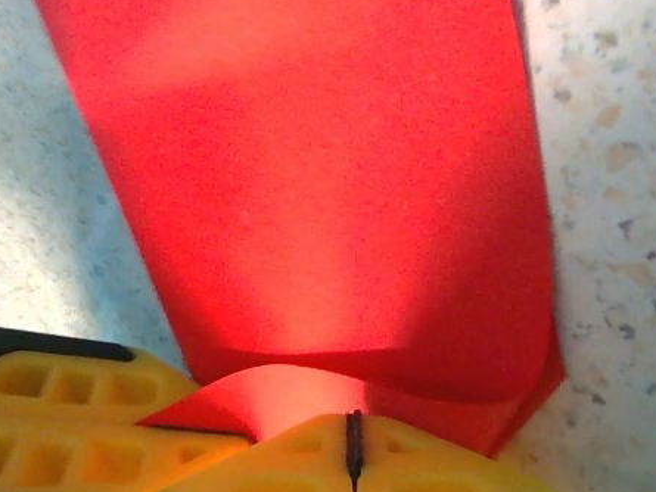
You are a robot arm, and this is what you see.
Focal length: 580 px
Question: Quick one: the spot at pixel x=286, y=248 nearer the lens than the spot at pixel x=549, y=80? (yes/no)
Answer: No.

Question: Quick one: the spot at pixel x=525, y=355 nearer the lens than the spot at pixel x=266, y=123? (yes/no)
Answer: Yes.

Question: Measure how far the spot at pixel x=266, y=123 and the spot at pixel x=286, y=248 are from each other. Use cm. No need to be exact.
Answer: 2 cm.

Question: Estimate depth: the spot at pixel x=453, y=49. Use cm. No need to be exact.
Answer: 7 cm.

